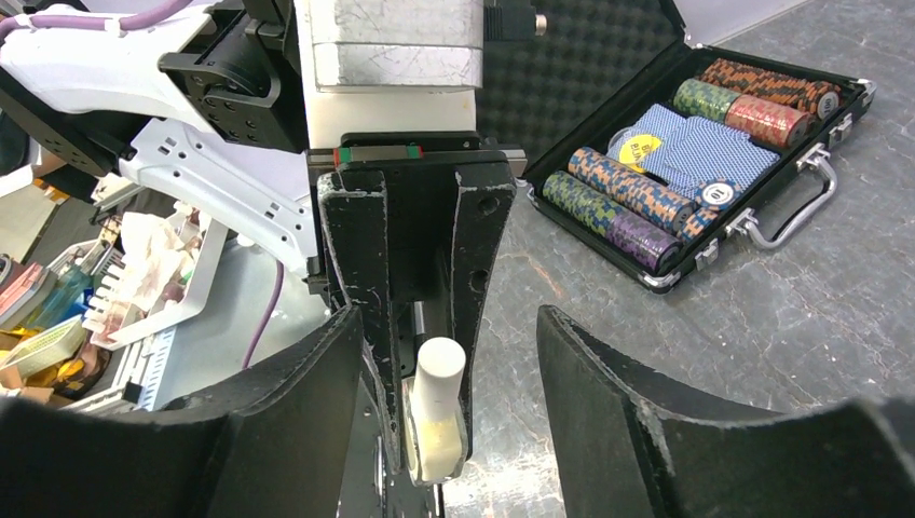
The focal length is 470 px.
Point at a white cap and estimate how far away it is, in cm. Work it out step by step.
Location: (442, 356)
Opposite edges: (415, 376), (460, 383)
Apparent size = sqrt((460 - 415)^2 + (383 - 376)^2) = 46 px
Real size: about 1.5 cm
Distance = focal length * real size / apparent size = 470 * 1.5 / 46 = 15.3 cm
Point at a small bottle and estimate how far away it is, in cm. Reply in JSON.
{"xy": [433, 418], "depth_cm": 16.5}
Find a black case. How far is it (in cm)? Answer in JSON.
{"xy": [576, 83], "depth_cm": 57.9}
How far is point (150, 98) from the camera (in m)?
0.291
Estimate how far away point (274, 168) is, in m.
0.503
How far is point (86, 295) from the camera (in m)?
2.512
